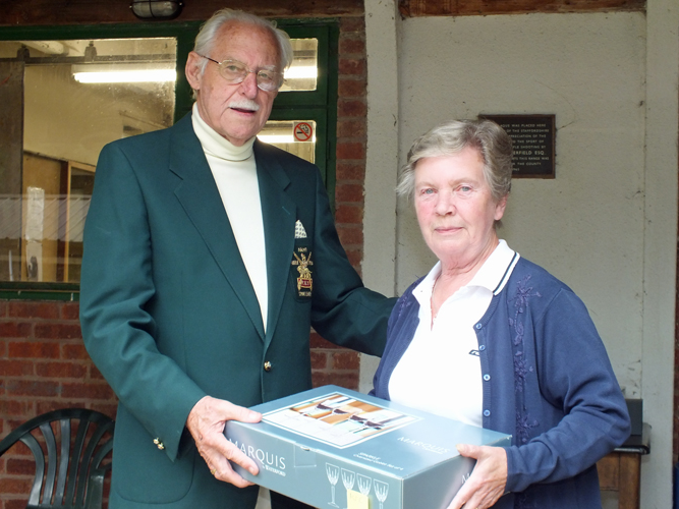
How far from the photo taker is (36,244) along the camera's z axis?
12.8ft

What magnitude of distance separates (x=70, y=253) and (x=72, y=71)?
107cm

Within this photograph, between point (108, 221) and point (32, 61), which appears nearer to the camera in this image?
point (108, 221)

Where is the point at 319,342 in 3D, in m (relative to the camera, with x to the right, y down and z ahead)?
(-0.11, 0.48, 3.65)

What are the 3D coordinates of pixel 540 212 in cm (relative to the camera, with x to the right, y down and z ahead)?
(106, -22, 351)

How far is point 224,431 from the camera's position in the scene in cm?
165

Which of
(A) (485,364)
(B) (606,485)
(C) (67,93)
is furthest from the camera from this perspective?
(C) (67,93)

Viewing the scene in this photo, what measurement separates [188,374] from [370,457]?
2.73ft

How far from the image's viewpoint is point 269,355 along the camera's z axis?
2.05 metres

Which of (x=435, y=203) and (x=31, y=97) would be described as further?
(x=31, y=97)

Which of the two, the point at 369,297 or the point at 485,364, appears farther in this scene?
the point at 369,297

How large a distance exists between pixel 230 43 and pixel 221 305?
2.84ft

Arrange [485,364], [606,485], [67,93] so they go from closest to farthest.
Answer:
[485,364] → [606,485] → [67,93]

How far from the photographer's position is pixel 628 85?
3450mm

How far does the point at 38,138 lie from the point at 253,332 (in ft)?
8.59

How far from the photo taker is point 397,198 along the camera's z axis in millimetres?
3560

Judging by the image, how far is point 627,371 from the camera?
345 centimetres

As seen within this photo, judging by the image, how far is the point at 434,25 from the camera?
361 centimetres

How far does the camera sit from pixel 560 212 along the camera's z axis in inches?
138

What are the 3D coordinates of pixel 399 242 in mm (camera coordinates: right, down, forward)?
(327, -64, 3628)

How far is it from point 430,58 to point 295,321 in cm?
204

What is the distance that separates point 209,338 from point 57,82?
2650 millimetres

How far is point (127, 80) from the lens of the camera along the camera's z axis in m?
3.87
